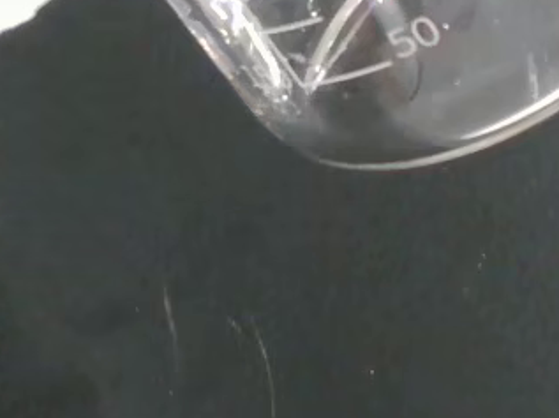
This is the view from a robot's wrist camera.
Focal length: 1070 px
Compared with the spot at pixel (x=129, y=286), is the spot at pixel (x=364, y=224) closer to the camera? no
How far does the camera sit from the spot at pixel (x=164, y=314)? 29.0 cm
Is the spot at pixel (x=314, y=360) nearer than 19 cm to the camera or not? no
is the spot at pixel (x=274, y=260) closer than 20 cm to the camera no
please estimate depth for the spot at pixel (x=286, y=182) 31.8 cm
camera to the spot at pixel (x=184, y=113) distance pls 29.2 cm
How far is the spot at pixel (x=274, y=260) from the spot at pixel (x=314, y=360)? 3.5 cm
